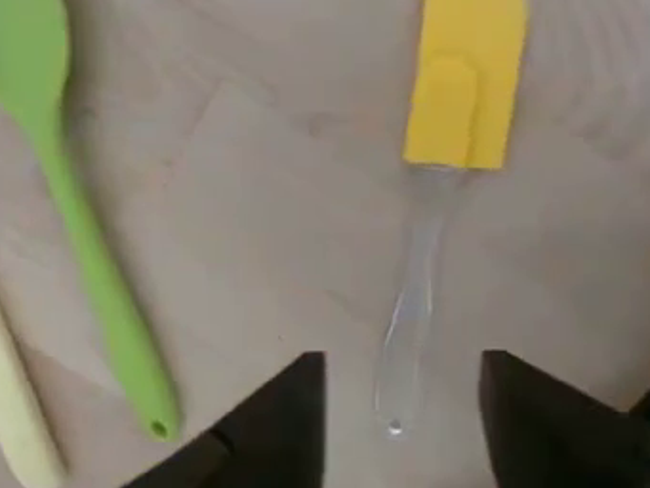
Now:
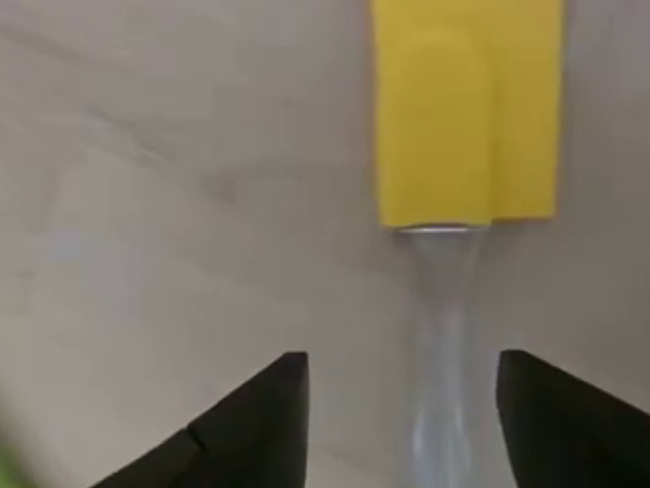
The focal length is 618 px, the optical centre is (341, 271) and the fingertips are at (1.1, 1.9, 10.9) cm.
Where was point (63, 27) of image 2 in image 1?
[235, 15]
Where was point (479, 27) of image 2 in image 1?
[475, 61]
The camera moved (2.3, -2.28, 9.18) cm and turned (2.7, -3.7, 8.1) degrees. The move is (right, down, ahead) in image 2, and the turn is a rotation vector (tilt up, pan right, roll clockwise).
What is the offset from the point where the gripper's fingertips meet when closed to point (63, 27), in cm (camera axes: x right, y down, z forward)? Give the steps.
In image 1: (235, 15)
Lens distortion: small
Corrected for the turn = (235, 15) rotated by (-2.7, 3.7, -8.1) degrees = (245, 65)
Shift in x = 245 - 63 = 182 px
Pixels from centre = 245 - 341 = -96 px
Depth = (focal length * move right - pixels from centre * move ahead) / shift = (618 * 2.3 - (-96) * 9.18) / 182 = (1421.4 - (-881.28)) / 182 = 2302.68 / 182 = 12.7 cm
Right of the camera = (x - centre x) * depth / focal length = (63 - 341) * 12.7 / 618 = -5.7 cm
Down from the camera = (y - centre y) * depth / focal length = (27 - 271) * 12.7 / 618 = -5.0 cm
From the fingertips = (right, down, depth) - fingertips = (-5.7, -5.0, 12.7) - (1.1, 1.9, 10.9) = (-6.8, -6.9, 1.8) cm
Would the fingertips close on that exact spot? no
